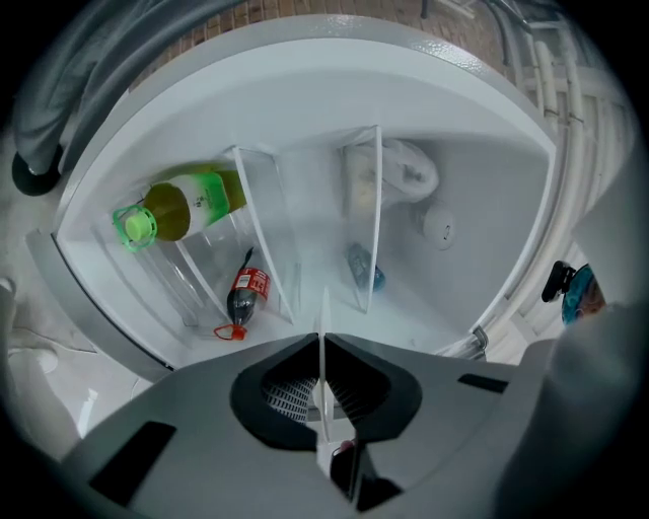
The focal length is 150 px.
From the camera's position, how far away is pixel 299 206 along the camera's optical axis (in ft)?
1.634

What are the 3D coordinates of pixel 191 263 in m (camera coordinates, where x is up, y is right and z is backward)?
(-0.015, -0.277, -0.262)

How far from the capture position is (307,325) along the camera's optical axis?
382 mm

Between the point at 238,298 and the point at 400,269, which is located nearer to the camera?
the point at 238,298

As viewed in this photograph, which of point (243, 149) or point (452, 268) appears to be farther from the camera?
point (452, 268)

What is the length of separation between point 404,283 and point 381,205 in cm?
25.9

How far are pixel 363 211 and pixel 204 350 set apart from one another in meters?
0.603

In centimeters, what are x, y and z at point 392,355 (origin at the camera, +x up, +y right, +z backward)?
(-5.4, 3.7, -7.0)

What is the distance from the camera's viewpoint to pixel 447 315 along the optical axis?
31.9 centimetres

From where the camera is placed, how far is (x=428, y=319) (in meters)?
0.344

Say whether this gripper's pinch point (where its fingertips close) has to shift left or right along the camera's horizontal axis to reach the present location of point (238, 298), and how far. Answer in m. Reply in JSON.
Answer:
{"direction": "left", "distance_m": 0.212}

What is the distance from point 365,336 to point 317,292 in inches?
7.87

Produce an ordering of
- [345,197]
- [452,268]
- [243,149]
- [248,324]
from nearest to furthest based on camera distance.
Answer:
[243,149] → [452,268] → [248,324] → [345,197]

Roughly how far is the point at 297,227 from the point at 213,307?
37.9 centimetres

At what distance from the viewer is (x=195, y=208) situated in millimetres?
167

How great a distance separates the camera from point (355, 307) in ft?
1.360

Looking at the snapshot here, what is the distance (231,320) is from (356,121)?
462 mm

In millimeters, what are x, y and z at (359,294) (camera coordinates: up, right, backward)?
(-118, 110, -451)

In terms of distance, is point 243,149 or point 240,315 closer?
point 243,149

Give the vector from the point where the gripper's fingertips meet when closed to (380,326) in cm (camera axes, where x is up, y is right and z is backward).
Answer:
(-12.9, 13.8, -24.7)

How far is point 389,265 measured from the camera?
0.542 metres

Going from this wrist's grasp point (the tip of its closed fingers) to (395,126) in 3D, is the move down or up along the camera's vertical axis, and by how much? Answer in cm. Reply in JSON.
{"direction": "up", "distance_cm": 24.2}

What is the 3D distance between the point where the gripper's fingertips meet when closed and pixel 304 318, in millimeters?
323

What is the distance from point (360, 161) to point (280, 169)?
241 mm

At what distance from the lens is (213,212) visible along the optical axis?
8.07 inches

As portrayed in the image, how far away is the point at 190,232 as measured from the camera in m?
0.175

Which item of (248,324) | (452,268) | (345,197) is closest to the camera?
(452,268)
